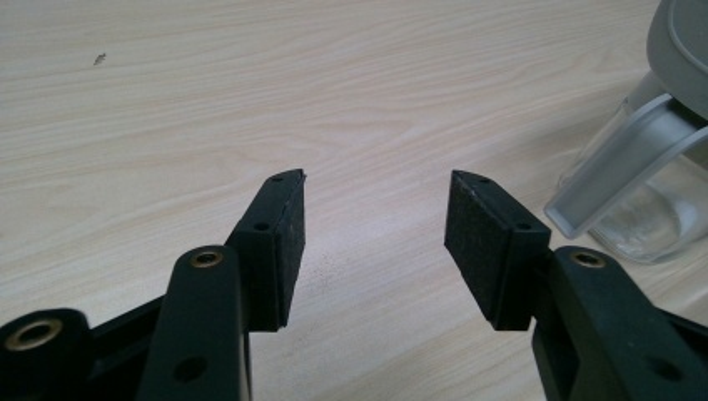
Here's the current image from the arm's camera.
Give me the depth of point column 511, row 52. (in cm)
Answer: 33 cm
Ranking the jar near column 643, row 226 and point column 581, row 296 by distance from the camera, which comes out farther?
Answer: the jar near column 643, row 226
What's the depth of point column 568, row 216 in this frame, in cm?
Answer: 18 cm
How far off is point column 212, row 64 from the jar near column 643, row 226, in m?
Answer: 0.30 m
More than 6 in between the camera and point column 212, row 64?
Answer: yes
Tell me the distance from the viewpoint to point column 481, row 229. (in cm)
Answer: 9 cm
